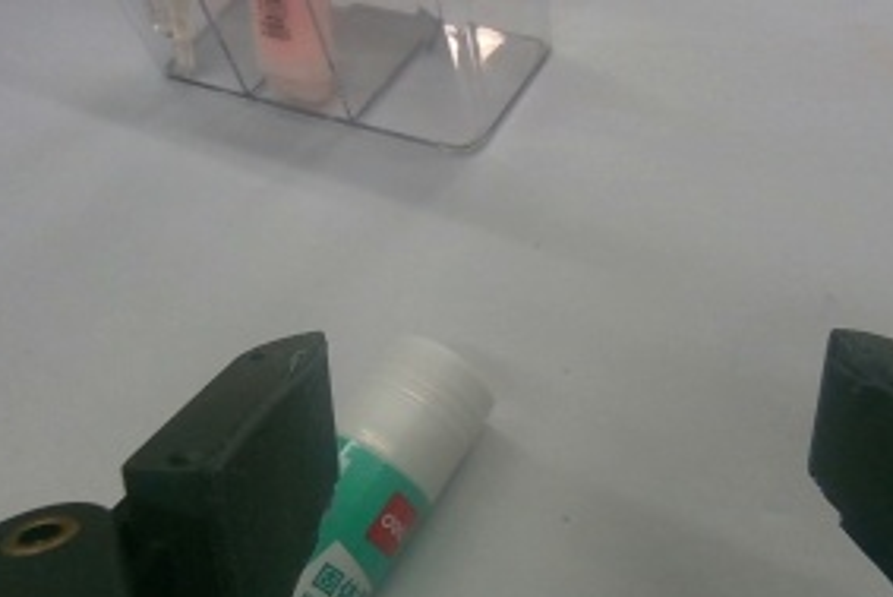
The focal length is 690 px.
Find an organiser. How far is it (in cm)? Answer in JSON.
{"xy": [411, 71], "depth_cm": 18.3}
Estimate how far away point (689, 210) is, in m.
0.183
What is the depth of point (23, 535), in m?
0.065
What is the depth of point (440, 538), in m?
0.142
